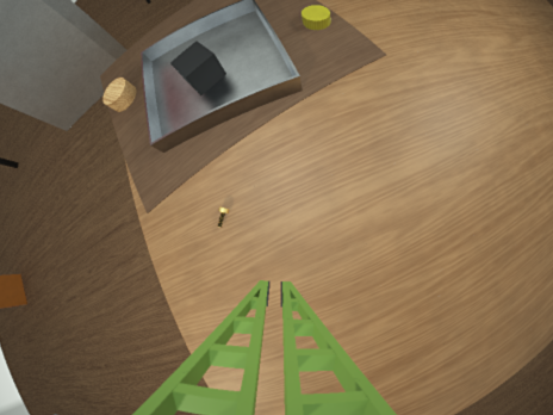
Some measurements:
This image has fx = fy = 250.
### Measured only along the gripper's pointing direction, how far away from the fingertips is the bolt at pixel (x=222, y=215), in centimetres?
21.6 centimetres

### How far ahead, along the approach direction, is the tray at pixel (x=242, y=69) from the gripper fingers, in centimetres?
26.6 centimetres

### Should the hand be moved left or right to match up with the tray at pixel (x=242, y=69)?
left

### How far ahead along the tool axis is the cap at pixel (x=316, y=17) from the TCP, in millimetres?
243 millimetres

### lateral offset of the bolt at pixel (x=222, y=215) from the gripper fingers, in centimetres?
left: 7.8 centimetres

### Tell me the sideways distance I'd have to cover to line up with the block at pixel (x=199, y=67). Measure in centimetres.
left: 11.9 centimetres

